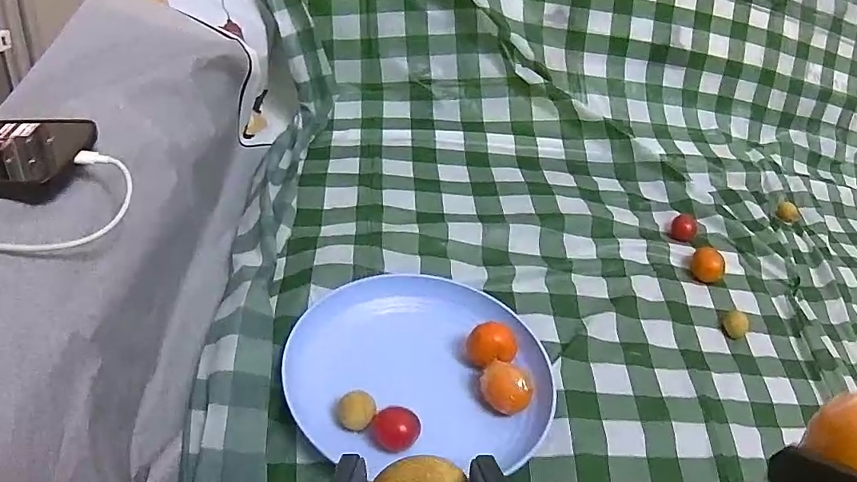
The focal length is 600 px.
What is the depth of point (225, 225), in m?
0.54
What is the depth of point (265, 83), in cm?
65.6
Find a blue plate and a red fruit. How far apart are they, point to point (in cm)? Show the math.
Blue plate: at (390, 337), depth ≈ 46.2 cm
Red fruit: at (395, 428), depth ≈ 38.7 cm
Offset across the image ≈ 5.8 cm
Depth offset = 46.2 - 38.7 = 7.5 cm
Straight-line distance = sqrt(offset across the image^2 + depth offset^2) = sqrt(5.8^2 + 7.5^2) = 9.5 cm
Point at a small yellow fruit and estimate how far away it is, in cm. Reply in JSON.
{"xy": [355, 410], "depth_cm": 39.5}
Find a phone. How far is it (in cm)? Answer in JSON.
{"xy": [21, 161], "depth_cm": 30.1}
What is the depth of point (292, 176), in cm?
57.6
